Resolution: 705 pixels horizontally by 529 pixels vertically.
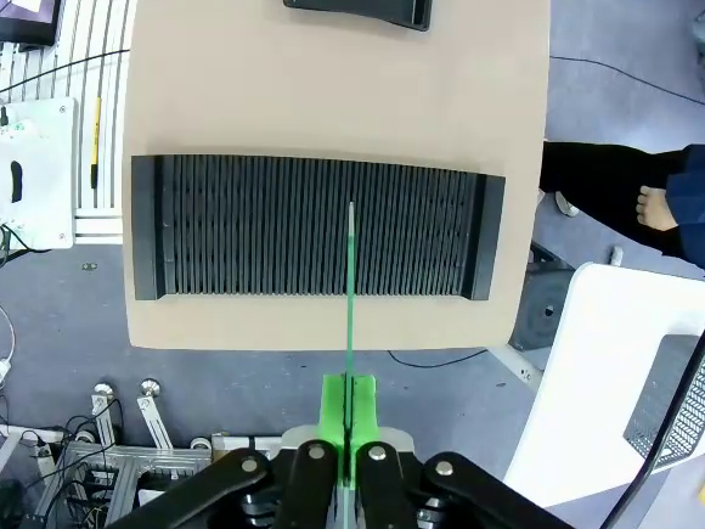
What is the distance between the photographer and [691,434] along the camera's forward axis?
0.83 m

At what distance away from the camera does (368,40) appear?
524 millimetres

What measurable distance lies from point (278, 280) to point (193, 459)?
1.29 meters

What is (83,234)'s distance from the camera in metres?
0.62

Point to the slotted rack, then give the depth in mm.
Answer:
(317, 230), 553 mm

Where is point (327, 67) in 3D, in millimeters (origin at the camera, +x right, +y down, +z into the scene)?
(-31, -255, 522)

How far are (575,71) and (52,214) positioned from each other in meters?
1.82

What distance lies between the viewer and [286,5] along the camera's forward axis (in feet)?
1.51

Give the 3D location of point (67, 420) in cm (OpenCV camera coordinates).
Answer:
(-117.9, 63.4, 144.2)

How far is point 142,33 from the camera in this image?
1.497 feet

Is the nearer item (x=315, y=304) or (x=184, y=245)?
(x=184, y=245)

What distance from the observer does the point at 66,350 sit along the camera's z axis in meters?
1.38

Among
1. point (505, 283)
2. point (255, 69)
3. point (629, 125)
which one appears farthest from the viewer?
point (629, 125)

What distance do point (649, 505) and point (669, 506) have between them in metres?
0.18

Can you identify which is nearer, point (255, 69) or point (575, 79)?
point (255, 69)

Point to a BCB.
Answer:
[351,283]

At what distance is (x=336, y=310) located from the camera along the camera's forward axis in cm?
60.4

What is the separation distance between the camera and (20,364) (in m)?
1.34

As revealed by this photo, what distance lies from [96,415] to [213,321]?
123.8 centimetres
